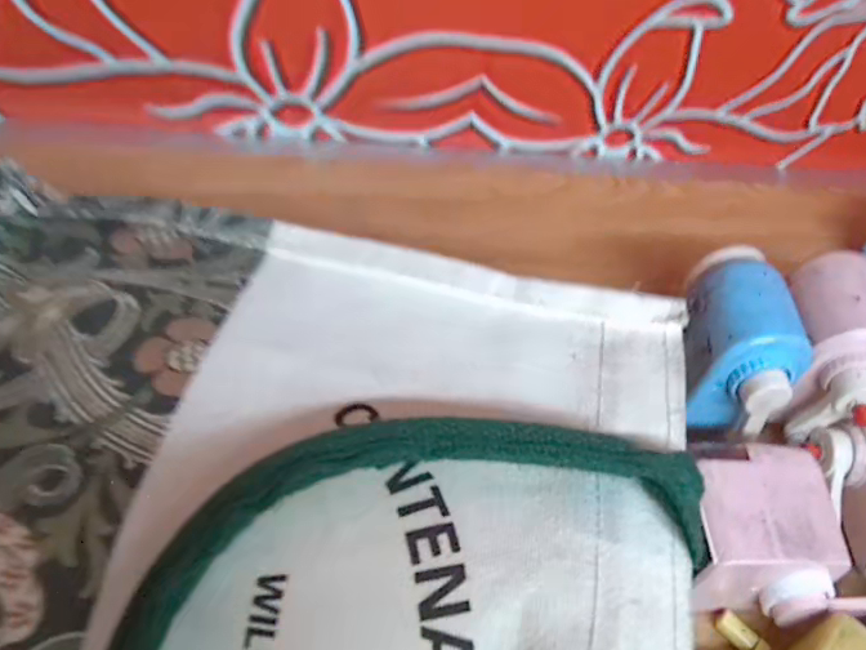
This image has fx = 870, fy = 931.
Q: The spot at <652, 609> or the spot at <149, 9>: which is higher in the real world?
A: the spot at <652, 609>
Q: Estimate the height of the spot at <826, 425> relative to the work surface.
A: approximately 0.04 meters
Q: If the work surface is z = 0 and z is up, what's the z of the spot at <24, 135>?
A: approximately 0.00 meters
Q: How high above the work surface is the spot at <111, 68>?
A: approximately 0.03 meters
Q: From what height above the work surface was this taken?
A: approximately 0.35 meters
